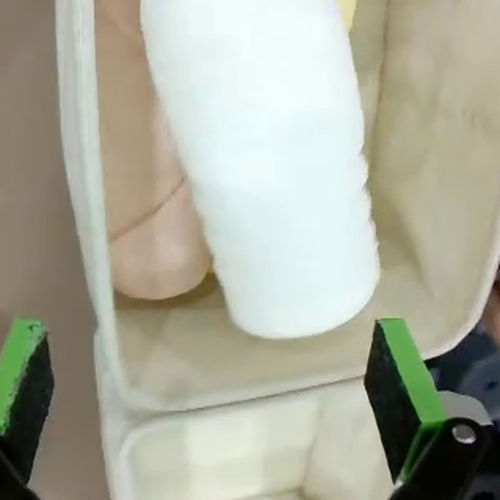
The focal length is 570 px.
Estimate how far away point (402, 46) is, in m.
0.35
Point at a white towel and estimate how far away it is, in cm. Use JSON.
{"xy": [246, 44], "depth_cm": 20.8}
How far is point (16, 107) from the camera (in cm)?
33.0
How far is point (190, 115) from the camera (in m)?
0.22
